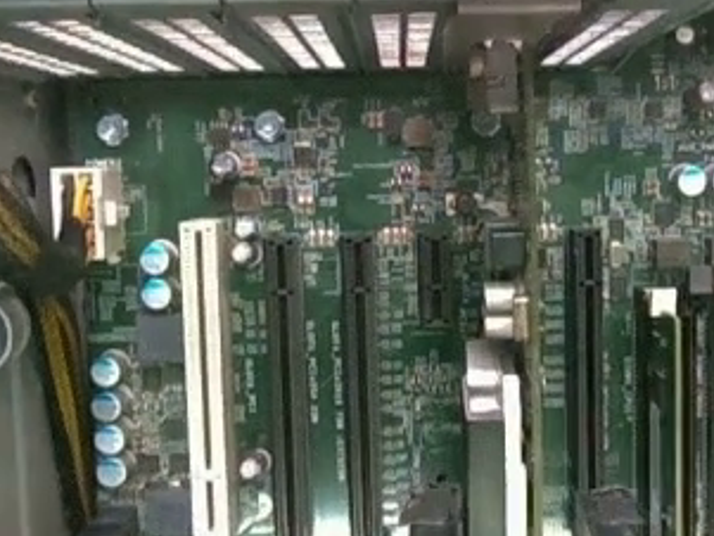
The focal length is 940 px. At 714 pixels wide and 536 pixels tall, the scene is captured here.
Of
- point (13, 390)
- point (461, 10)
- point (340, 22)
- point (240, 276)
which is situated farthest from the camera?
point (240, 276)

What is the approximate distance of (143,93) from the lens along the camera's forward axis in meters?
0.26

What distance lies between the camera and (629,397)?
10.21 inches

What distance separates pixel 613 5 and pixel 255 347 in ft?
0.48

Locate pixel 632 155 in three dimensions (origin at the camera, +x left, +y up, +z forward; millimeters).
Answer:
(-77, 31, 253)

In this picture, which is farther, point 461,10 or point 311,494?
point 311,494

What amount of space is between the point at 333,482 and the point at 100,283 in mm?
84

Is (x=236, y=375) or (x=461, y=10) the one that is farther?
(x=236, y=375)

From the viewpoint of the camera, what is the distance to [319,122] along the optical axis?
257 millimetres

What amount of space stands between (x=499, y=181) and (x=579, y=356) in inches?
2.11

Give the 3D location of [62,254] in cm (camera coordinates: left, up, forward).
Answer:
(6.1, 0.3, 20.5)

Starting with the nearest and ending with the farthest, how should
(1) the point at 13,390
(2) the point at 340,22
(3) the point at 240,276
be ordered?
(2) the point at 340,22 → (1) the point at 13,390 → (3) the point at 240,276

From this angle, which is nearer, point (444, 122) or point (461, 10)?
point (461, 10)

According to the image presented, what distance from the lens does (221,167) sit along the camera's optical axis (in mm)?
250

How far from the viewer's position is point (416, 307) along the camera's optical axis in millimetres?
260

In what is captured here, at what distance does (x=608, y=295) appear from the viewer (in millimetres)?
257

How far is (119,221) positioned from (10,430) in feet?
0.19

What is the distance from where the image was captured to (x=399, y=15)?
6.43 inches

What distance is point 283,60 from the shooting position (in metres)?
0.22

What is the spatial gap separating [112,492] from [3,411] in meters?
0.05

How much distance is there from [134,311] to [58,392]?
0.092 ft

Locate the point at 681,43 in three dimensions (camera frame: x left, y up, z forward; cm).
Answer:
(-9.0, 6.2, 24.7)

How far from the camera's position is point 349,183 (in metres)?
0.26
